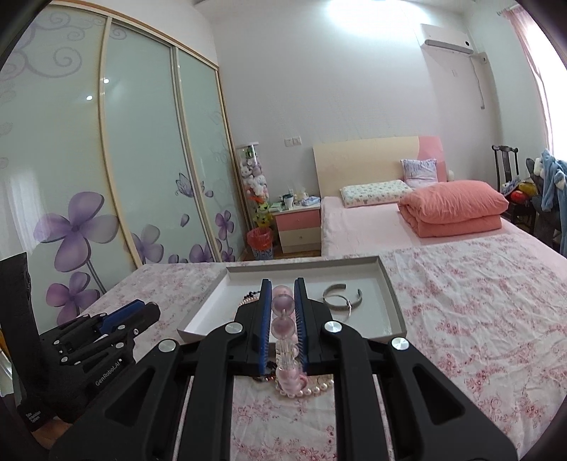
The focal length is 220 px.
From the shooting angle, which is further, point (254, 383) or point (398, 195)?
point (398, 195)

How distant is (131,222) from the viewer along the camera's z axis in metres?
0.987

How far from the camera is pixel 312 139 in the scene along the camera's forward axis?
215.2 cm

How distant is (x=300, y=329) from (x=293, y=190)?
233.7 cm

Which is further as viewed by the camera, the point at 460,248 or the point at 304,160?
the point at 304,160

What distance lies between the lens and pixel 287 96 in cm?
203.1

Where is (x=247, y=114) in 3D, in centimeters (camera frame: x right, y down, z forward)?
(-39.0, -128.8, 216.4)

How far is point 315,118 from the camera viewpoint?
207.0 centimetres

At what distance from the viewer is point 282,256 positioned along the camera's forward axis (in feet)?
7.213

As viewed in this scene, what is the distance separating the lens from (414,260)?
39.8 cm

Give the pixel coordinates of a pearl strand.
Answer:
(312,388)

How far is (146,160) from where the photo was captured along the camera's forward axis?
111.3 cm

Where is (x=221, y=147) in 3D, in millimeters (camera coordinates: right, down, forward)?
(-634, -856, 2088)

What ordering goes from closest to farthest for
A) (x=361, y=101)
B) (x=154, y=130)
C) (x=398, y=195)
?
(x=154, y=130)
(x=398, y=195)
(x=361, y=101)

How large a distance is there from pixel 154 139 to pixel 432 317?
62.78 inches

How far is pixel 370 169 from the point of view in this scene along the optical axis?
6.778ft

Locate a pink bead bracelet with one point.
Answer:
(283, 319)

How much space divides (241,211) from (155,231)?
130.0 centimetres

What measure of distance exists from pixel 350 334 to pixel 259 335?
0.104ft
